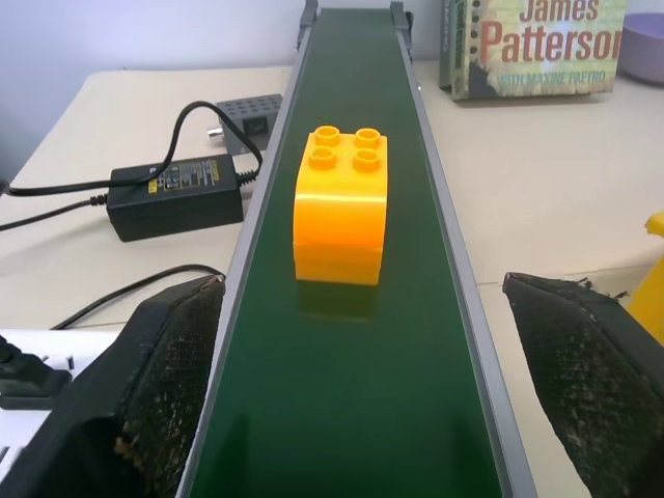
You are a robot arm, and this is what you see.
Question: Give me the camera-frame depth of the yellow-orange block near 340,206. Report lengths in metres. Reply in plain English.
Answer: The camera is separated from the yellow-orange block near 340,206 by 0.129 m.

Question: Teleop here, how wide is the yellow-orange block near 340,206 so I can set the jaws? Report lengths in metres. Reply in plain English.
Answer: A grasp on the yellow-orange block near 340,206 requires a jaw opening of about 0.029 m.

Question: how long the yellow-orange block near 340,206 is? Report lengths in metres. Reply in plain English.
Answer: The estimated length of the yellow-orange block near 340,206 is 0.055 m.

